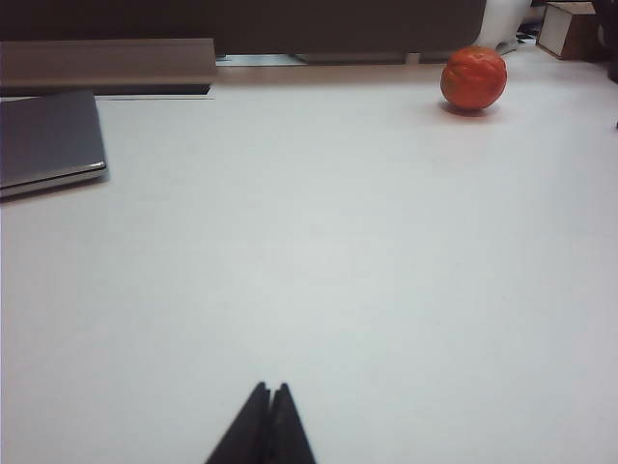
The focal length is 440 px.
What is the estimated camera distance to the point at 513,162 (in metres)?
0.452

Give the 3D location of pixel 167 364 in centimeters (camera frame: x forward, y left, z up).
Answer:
(25.3, 8.4, -7.7)

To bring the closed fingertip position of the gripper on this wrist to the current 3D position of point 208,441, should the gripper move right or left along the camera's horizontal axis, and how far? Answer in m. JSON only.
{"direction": "left", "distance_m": 0.043}

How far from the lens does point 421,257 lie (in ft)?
1.081

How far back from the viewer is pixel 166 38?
666 mm

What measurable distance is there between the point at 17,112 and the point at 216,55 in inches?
12.19

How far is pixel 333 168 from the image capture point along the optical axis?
44.4 cm

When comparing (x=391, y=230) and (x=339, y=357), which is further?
(x=391, y=230)

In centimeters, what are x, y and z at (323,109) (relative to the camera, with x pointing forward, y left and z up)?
(57.2, -1.1, 15.7)

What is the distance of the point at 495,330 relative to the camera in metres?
0.273

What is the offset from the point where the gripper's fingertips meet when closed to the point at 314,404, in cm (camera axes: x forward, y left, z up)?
(13.7, -0.9, -5.5)

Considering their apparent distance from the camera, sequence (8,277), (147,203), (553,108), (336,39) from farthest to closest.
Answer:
(336,39) > (553,108) > (147,203) > (8,277)

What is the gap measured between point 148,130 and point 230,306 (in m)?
0.319

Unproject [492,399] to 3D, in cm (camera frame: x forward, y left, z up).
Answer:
(23.5, -9.5, -9.0)

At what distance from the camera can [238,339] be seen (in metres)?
0.267

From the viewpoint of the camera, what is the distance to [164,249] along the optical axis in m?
0.338

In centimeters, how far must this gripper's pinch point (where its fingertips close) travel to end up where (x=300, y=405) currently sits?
14.7

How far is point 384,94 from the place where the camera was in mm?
619

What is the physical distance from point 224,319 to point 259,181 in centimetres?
17.8

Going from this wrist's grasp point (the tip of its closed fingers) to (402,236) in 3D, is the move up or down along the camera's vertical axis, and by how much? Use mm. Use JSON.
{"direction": "up", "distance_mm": 33}

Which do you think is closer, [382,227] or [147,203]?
[382,227]

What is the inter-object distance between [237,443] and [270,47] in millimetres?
711

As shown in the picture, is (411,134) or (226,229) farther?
(411,134)

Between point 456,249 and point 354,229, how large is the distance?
80 mm

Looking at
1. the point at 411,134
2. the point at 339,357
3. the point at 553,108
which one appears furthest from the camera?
the point at 553,108

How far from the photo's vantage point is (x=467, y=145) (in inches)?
19.06

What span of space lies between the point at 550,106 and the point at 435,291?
0.412 metres
